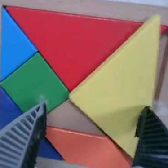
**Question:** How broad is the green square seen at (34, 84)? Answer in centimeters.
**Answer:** 3.4 centimeters

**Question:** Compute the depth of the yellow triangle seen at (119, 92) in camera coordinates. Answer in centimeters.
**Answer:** 12.4 centimeters

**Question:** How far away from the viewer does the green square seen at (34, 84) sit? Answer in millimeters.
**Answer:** 133 millimeters

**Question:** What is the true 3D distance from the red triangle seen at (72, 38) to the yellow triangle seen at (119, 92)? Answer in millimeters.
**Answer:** 44 millimeters

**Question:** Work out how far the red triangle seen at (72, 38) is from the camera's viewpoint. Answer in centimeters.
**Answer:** 12.4 centimeters

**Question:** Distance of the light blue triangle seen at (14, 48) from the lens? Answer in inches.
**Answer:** 5.1 inches

